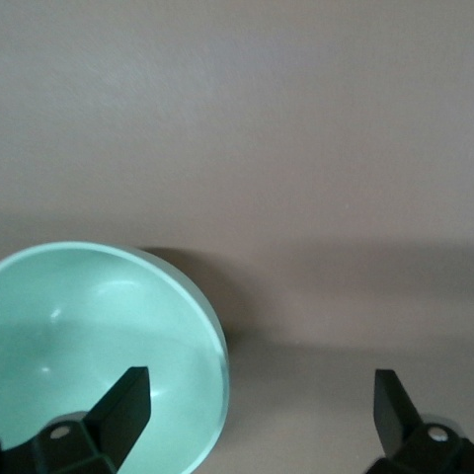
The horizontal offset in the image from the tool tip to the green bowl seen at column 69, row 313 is 12.1 centimeters left.
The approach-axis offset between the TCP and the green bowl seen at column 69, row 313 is 6.6 centimeters.
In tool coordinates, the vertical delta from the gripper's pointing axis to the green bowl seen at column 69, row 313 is 0.7 centimeters up.
